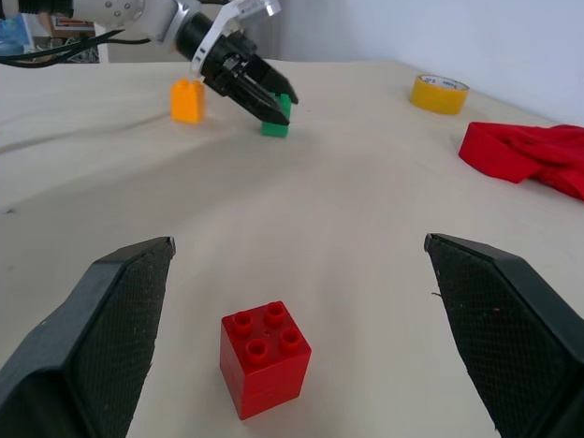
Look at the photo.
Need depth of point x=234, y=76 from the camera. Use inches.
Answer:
It's 14.5 in away.
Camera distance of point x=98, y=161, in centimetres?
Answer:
Depth: 32.7 cm.
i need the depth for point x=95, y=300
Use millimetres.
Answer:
Depth: 63 mm.
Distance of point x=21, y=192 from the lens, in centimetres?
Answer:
Close to 27.6 cm.
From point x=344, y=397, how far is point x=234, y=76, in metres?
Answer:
roughly 0.310 m
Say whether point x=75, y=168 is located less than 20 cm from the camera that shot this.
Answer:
no
